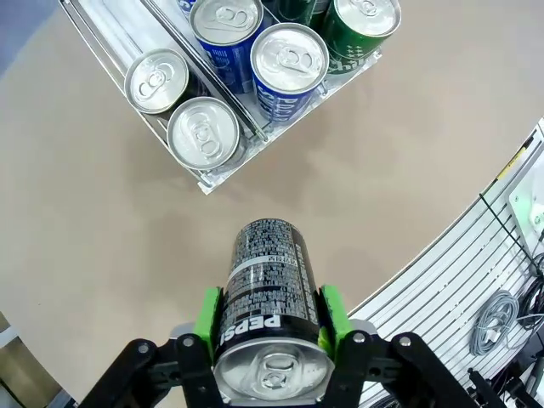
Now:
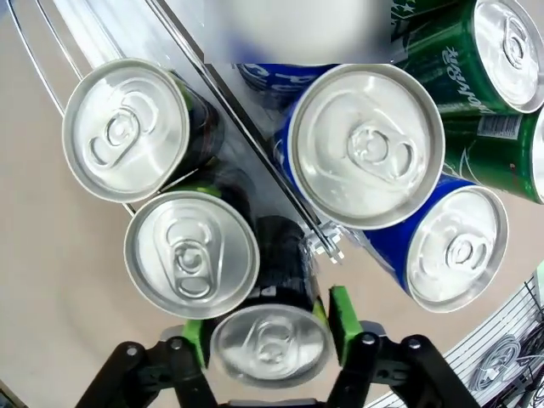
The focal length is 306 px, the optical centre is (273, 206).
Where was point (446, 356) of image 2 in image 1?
[435, 311]
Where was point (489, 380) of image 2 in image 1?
[491, 343]
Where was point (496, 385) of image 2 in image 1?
[502, 350]
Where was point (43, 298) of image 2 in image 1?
[58, 219]
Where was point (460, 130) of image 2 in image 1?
[321, 29]
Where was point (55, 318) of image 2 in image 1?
[66, 236]
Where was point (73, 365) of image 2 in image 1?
[75, 284]
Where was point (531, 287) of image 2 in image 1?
[516, 237]
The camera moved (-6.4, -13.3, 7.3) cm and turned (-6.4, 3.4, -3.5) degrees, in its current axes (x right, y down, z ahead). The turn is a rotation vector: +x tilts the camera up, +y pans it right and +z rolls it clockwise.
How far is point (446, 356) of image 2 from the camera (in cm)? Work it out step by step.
Same point in image 1: (435, 311)
Lens distortion: too large to triangulate
Estimated depth ≈ 47.6 cm
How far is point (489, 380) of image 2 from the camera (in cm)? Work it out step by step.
Same point in image 1: (491, 343)
Lens distortion: too large to triangulate
Estimated depth ≈ 50.5 cm
